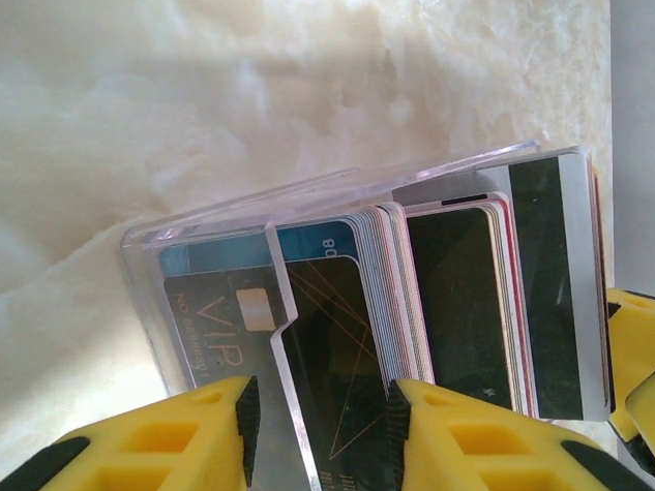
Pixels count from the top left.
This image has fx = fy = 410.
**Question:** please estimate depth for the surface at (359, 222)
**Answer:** 88 mm.

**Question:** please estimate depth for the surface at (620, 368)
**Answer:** 146 mm.

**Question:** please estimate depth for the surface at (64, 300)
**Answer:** 99 mm.

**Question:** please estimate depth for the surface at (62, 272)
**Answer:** 98 mm.

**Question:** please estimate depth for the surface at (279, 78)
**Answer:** 142 mm.

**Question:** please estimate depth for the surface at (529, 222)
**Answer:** 120 mm.

